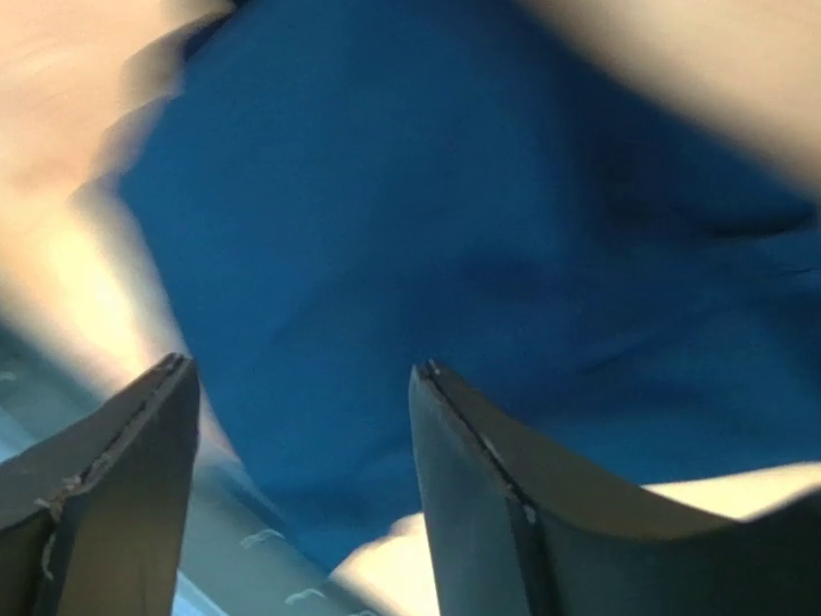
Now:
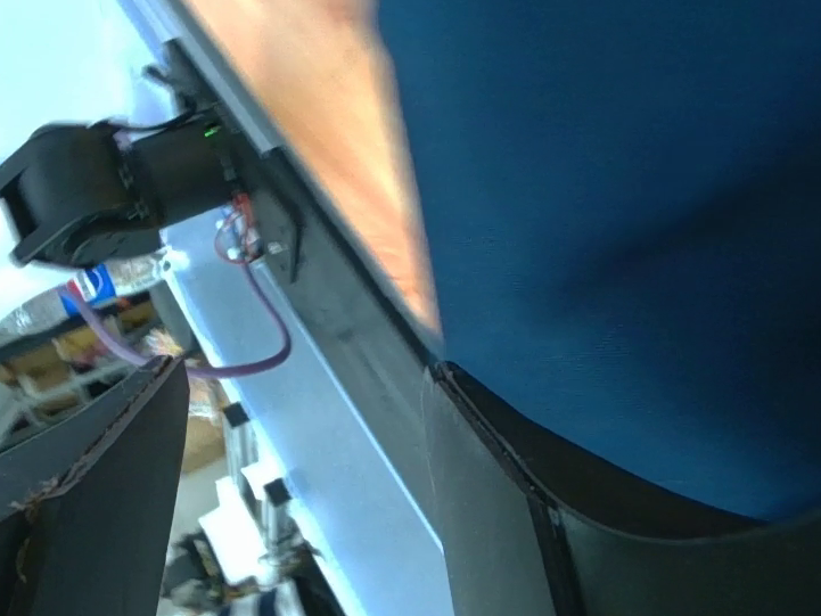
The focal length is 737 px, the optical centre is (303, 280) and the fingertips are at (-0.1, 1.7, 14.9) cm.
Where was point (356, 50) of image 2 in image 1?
[76, 199]
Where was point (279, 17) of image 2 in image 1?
out of view
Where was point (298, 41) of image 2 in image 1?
[14, 194]
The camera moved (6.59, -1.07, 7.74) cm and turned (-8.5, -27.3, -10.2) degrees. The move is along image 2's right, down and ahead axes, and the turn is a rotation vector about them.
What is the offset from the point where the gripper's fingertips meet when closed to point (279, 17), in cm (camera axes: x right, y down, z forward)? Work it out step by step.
In image 1: out of view, so can't triangulate
Depth by eye ≈ 36.8 cm
Right of the camera = (x - centre x) × depth / focal length = (279 - 303) × 36.8 / 737 = -1.2 cm
Down from the camera = (y - centre y) × depth / focal length = (17 - 280) × 36.8 / 737 = -13.1 cm
Offset = (right, down, depth) - fingertips = (-1.2, -13.1, 36.8) - (-0.1, 1.7, 14.9) = (-1.1, -14.8, 21.9) cm
Would the fingertips close on that exact spot? no
